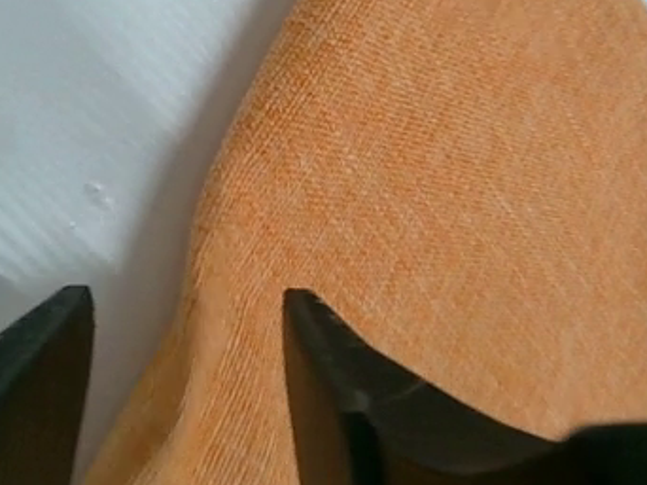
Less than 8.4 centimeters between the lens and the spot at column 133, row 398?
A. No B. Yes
A
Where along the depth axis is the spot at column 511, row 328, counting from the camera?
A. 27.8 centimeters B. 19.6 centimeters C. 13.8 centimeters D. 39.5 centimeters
A
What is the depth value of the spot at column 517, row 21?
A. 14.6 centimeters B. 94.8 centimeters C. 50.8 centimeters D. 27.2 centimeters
D
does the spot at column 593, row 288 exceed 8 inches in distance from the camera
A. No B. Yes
B
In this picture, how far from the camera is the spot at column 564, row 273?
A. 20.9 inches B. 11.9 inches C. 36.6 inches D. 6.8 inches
B
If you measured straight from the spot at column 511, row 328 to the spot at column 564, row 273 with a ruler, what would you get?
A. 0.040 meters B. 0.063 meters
A
